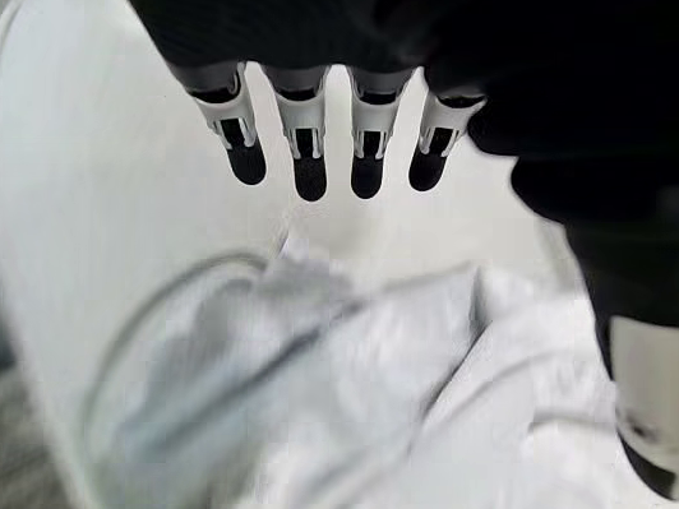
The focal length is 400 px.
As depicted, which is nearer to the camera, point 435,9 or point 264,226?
point 435,9

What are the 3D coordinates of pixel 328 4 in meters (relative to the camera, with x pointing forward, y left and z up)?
(0.061, 0.002, 0.038)

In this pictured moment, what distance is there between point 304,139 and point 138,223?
0.14 m

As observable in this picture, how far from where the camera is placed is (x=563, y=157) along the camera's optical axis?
6.1 centimetres

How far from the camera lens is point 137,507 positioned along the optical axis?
203mm

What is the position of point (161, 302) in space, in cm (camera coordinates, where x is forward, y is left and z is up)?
(23.6, 10.5, -2.9)

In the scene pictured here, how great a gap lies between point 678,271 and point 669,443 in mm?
50

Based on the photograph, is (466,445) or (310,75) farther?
(466,445)

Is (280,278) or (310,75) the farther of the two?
(280,278)

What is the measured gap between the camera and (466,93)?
0.224ft

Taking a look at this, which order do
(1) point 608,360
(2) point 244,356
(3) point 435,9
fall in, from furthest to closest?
(2) point 244,356 > (1) point 608,360 > (3) point 435,9

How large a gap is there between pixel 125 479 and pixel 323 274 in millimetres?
164

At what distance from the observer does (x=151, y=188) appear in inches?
9.56

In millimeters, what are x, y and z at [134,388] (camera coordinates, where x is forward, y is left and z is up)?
(220, 113, -74)

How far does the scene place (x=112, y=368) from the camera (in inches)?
8.58

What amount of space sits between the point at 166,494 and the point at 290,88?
210 millimetres

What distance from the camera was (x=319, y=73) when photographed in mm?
123

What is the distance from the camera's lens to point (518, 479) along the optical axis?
0.31 meters

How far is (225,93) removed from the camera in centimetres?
11.0

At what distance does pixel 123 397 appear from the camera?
216 mm

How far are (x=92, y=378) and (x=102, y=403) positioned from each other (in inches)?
0.58

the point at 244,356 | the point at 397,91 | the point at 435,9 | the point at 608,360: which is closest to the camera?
the point at 435,9
